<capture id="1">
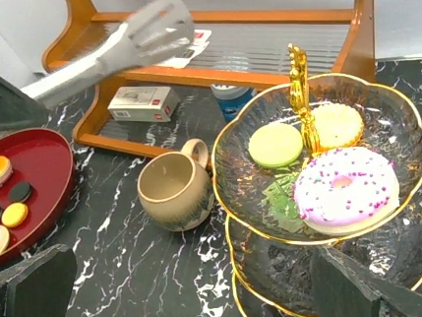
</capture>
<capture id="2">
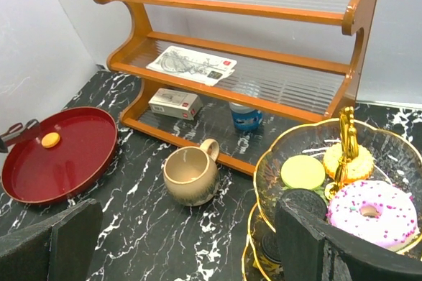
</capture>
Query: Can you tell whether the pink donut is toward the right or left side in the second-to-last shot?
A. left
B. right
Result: B
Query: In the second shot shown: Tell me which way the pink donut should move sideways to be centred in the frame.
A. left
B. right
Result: A
